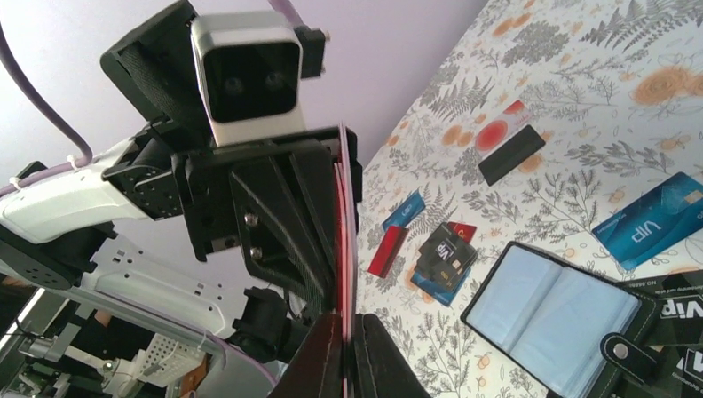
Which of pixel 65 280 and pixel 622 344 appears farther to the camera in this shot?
pixel 65 280

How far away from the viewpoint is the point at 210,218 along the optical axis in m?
0.20

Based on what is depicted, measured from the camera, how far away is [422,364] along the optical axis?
43.5 centimetres

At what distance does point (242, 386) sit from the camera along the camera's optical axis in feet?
2.43

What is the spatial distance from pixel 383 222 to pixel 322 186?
0.49 m

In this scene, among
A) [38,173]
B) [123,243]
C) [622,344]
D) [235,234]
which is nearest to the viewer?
[235,234]

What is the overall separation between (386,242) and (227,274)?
1.360 ft

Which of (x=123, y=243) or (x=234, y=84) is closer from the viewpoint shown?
(x=234, y=84)

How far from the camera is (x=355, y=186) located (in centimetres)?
24.4

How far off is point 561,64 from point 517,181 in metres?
0.19

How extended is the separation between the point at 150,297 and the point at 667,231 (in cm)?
53.9

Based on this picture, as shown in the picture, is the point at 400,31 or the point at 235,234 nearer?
the point at 235,234

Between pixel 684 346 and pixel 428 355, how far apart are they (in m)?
0.23

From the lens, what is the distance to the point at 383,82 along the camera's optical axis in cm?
82.0

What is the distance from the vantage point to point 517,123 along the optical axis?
524 millimetres

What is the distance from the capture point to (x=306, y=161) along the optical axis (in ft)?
0.62

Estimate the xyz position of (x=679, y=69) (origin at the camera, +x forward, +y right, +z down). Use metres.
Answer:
(0.380, 0.327, -0.129)

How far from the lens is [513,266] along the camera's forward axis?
1.304ft

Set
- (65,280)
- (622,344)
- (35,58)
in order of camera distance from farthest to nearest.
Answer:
1. (35,58)
2. (65,280)
3. (622,344)

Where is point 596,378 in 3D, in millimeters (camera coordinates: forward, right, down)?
(289, 185, 136)

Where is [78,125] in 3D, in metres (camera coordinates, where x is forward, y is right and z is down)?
(0.668, -0.489, -0.131)

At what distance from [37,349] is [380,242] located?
877 mm

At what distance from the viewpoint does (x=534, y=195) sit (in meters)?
0.44
